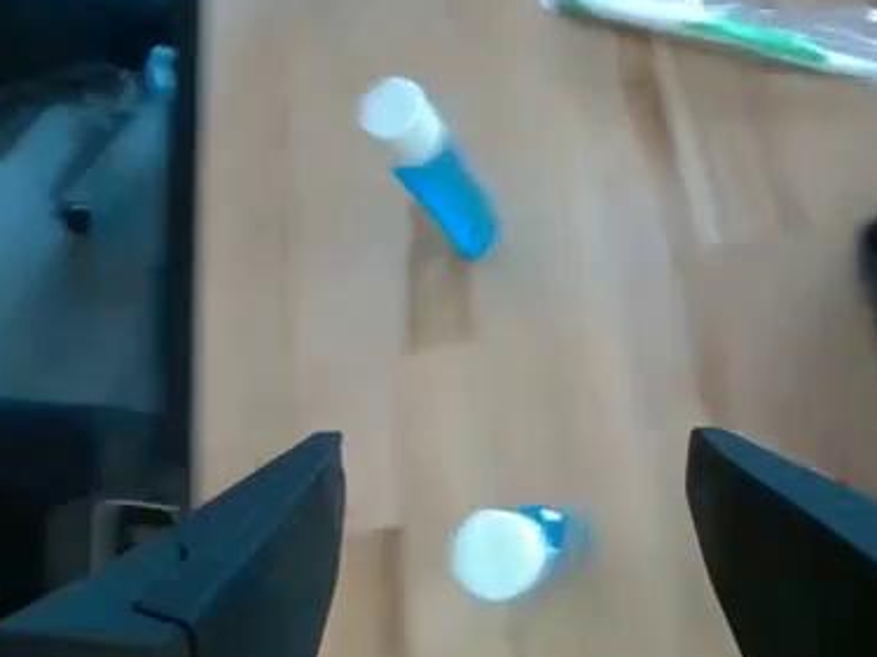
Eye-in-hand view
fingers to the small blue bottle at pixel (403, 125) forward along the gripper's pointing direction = 15.7 cm.
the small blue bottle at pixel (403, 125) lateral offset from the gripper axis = 2.8 cm to the left.
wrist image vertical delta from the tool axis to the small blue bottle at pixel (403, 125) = 3.0 cm up.
